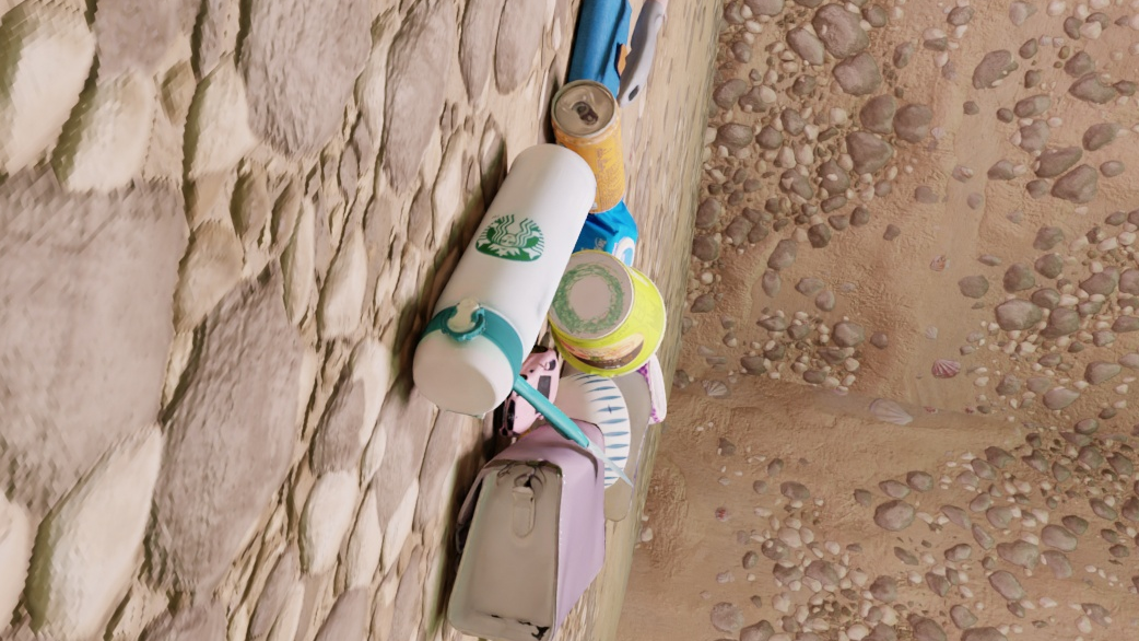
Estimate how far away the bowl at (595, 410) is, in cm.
97.6
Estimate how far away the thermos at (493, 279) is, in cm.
65.0
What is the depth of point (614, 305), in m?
0.846
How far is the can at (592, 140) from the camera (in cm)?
89.5
